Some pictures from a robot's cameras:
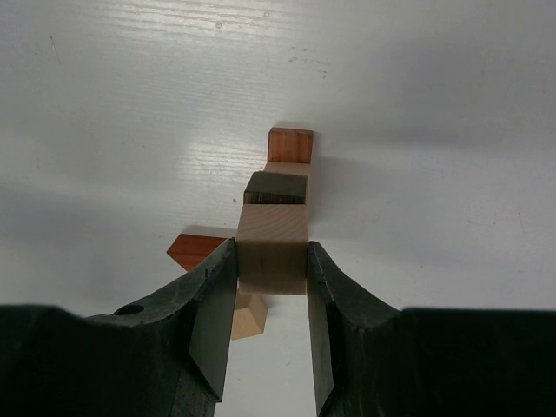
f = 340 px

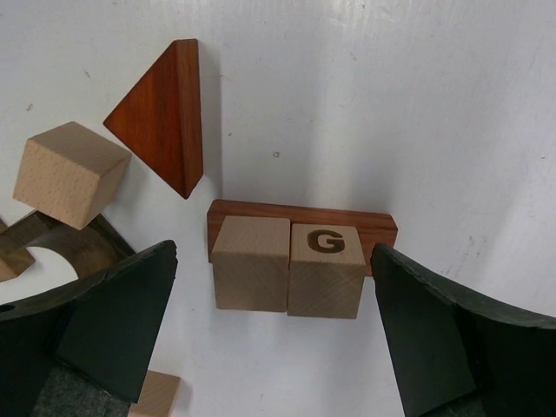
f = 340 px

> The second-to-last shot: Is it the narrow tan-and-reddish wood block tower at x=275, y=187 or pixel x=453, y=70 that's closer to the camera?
the narrow tan-and-reddish wood block tower at x=275, y=187
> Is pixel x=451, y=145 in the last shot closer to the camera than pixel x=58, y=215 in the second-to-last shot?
yes
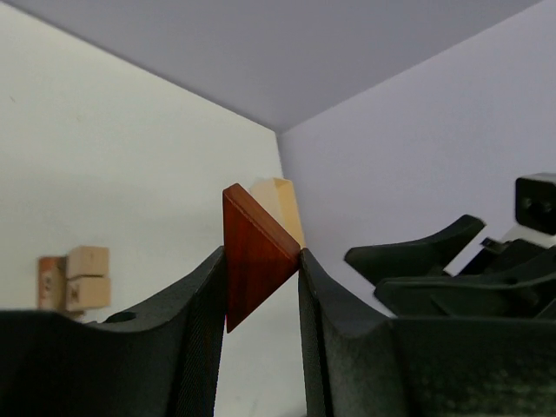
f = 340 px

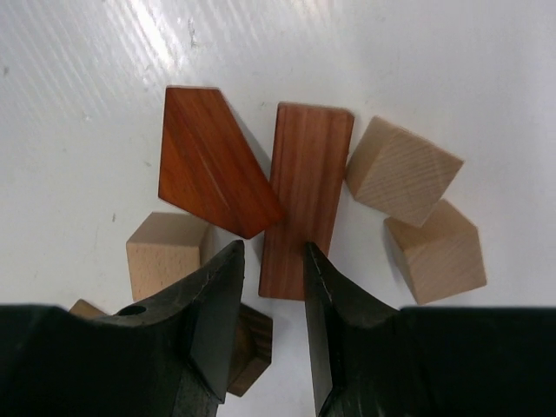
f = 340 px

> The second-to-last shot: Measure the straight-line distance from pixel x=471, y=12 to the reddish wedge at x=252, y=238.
75 cm
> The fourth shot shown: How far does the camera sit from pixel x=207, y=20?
13 cm
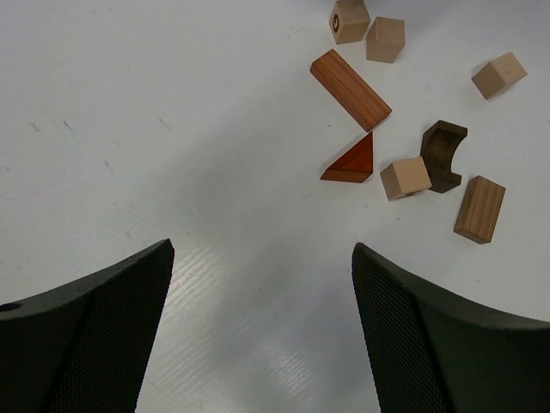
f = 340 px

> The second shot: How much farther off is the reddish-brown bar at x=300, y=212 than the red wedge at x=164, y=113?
4 cm
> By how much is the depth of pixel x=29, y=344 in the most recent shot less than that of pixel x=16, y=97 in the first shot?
18 cm
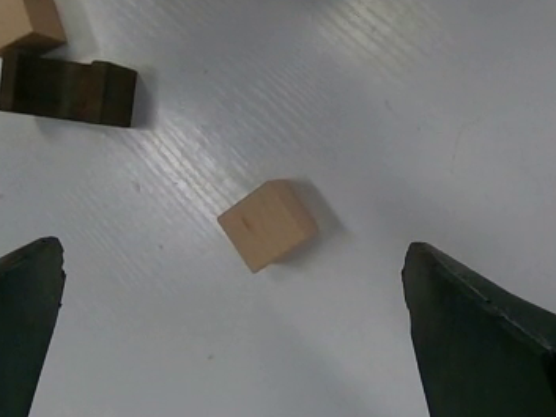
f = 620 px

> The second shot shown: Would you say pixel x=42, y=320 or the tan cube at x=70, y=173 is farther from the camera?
the tan cube at x=70, y=173
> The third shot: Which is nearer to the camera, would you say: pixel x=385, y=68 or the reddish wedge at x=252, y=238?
the reddish wedge at x=252, y=238
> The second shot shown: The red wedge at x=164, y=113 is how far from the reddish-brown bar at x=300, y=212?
8 cm
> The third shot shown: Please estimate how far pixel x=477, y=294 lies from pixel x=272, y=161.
73 cm
